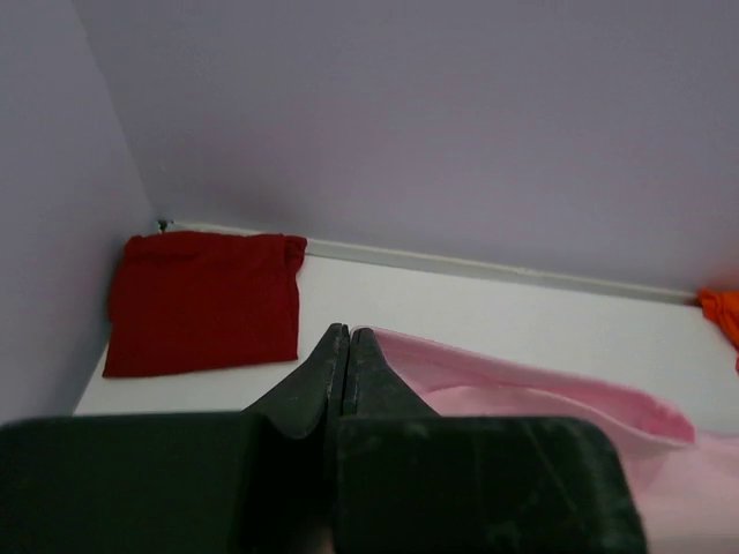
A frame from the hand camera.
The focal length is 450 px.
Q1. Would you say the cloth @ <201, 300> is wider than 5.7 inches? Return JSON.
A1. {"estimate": true}

